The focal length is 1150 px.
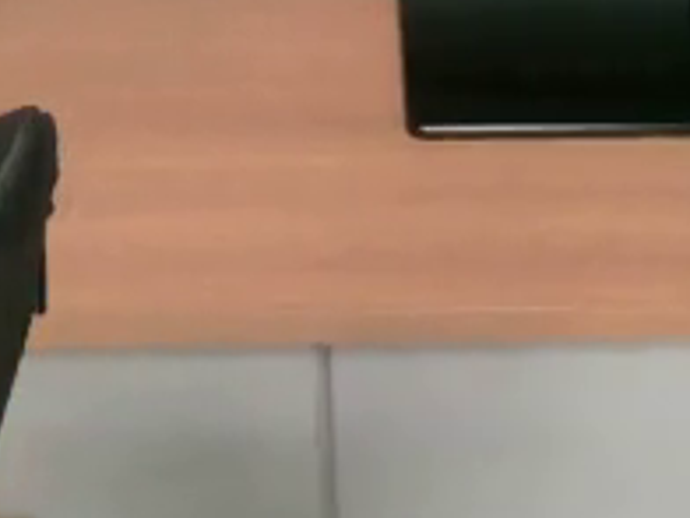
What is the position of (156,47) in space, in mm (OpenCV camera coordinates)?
(-84, -95, 517)

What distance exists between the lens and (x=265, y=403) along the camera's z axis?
1.499 feet

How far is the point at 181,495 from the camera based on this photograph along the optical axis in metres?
0.521

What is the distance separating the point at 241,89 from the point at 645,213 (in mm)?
179

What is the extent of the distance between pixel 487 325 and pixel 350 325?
0.050 m

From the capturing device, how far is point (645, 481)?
52.0 cm

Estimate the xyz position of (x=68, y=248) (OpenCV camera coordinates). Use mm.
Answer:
(-103, -5, 439)

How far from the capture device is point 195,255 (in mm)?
439

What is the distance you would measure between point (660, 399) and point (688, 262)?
5.9cm

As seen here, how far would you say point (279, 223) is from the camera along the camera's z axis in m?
0.448

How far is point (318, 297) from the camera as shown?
0.426 m

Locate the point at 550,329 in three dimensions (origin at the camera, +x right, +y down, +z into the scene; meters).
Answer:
(0.076, 0.026, 0.422)

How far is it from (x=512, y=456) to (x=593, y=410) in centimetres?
4.8

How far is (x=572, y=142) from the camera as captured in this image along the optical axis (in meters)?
0.476

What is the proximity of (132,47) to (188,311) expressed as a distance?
0.154 m

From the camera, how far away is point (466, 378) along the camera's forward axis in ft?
1.454

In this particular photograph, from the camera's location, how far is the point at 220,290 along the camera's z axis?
42.8cm
